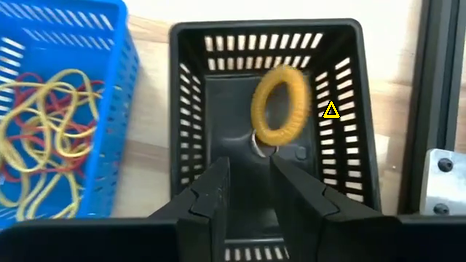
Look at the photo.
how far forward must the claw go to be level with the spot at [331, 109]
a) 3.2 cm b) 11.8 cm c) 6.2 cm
c) 6.2 cm
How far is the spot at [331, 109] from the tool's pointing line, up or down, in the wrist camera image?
Up 1.2 cm.
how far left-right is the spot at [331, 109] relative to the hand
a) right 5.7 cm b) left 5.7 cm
a) right 5.7 cm
